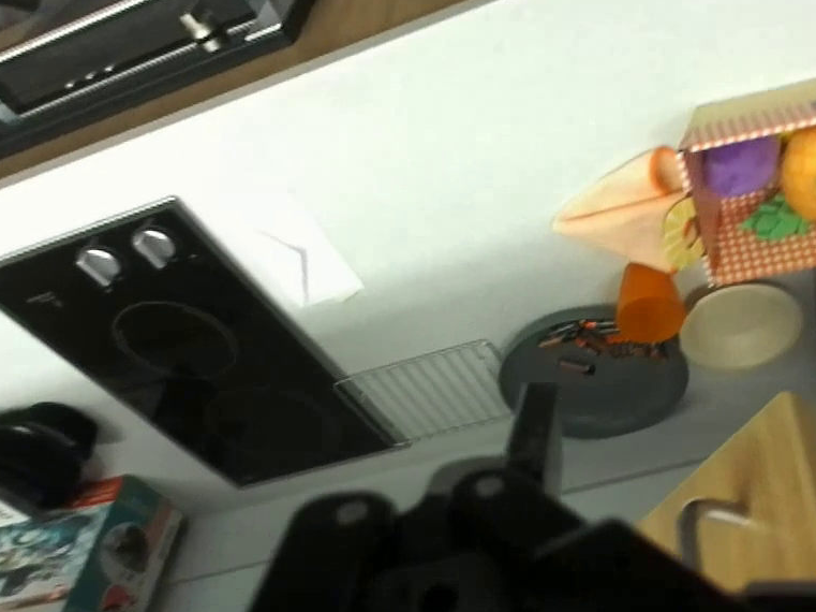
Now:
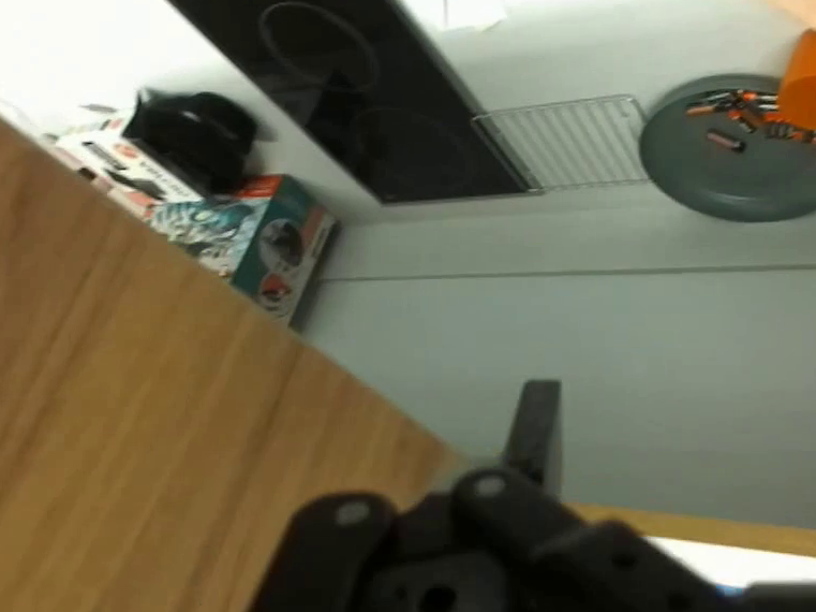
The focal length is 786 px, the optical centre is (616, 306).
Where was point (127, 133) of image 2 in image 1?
out of view
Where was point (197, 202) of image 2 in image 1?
[22, 523]
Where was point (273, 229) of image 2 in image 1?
[115, 535]
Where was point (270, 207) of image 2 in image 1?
[112, 512]
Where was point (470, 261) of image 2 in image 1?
hidden
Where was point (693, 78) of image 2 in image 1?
[539, 316]
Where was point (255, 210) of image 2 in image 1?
[94, 519]
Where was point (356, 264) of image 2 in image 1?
[210, 558]
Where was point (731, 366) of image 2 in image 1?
hidden
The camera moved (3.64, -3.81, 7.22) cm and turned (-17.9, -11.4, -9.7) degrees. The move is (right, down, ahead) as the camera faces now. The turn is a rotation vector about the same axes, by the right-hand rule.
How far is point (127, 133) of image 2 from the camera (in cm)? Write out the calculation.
In image 1: out of view, so can't triangulate
Estimated depth ≈ 114.8 cm
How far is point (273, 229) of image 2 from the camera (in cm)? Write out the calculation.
In image 1: (115, 535)
Lens distortion: small
With the camera's turn undone = (115, 535) rotated by (17.9, 11.4, 9.7) degrees = (314, 210)
Parallax in x = 314 − 273 = 41 px
Pixels from centre = 314 − 616 = -302 px
Depth = (focal length × move right − pixels from centre × move ahead) / parallax = (786 × 3.64 − (-302) × 7.22) / 41 = (2861.04 − (-2180.44)) / 41 = 5041.48 / 41 = 123.0 cm
